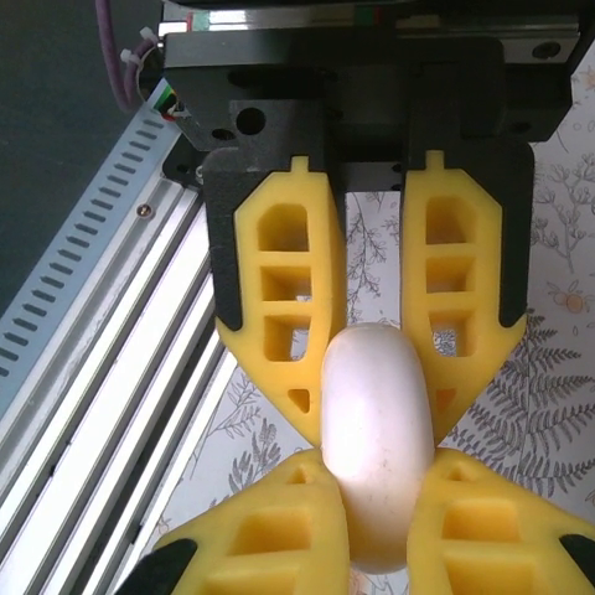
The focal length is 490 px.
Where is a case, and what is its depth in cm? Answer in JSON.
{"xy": [377, 409], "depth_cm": 8.3}
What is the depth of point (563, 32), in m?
0.102
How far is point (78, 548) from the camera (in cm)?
28.1
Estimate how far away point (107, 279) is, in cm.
33.6
